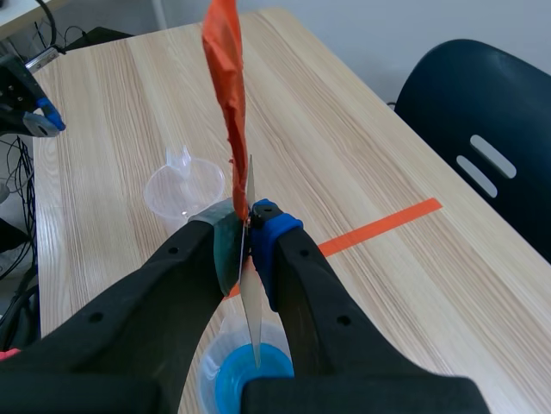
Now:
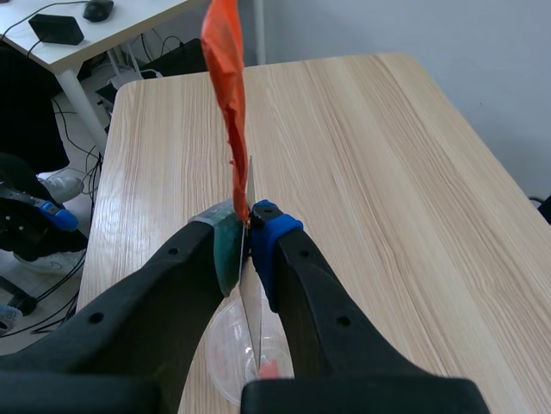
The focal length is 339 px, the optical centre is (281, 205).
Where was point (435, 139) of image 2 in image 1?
[308, 66]
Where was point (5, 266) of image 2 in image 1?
out of view
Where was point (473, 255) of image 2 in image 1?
[340, 134]
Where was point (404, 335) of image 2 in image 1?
[295, 190]
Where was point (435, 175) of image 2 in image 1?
[310, 89]
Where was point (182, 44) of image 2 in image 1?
[84, 33]
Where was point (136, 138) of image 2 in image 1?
[59, 101]
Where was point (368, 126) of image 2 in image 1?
[256, 64]
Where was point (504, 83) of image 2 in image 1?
[368, 27]
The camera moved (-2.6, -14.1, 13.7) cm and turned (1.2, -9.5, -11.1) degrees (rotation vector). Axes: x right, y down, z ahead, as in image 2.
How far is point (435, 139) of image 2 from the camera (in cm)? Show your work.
Same point in image 1: (308, 66)
Lens distortion: small
Corrected for the turn = (308, 66) rotated by (-1.2, 9.5, 11.1) degrees = (392, 83)
Parallax in y = 83 - 139 = -56 px
Pixels from centre = 83 - 205 = -122 px
Depth = (focal length * move down - pixels from centre * move ahead) / parallax = (339 * (-14.1) - (-122) * 13.7) / (-56) = (-4779.9 - (-1671.4)) / (-56) = -3108.5 / (-56) = 55.5 cm
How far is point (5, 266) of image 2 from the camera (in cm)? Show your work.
Same point in image 1: out of view, so can't triangulate
Depth by eye ≈ 115.4 cm
